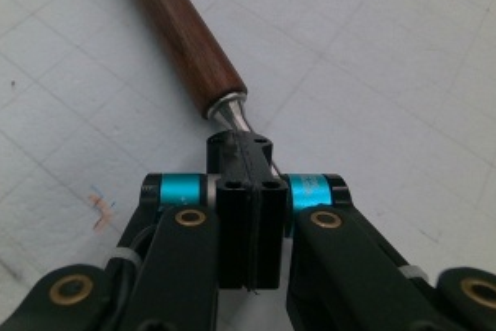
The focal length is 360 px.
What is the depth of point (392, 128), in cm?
12.8
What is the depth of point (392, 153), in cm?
12.3
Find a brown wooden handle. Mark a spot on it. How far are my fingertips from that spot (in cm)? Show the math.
Where the fingertips would meet: pixel (231, 167), depth: about 11.4 cm
Brown wooden handle: pixel (207, 74), depth: about 10.1 cm
Forward = object depth - fingertip depth = 10.1 - 11.4 = -1.3 cm
Right of the fingertips: about -0.8 cm
Down from the fingertips: about -2.7 cm
Distance = sqrt(forward^2 + right^2 + down^2) = sqrt((-1.3)^2 + (-0.8)^2 + (-2.7)^2) = 3.1 cm
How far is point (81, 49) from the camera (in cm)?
12.8
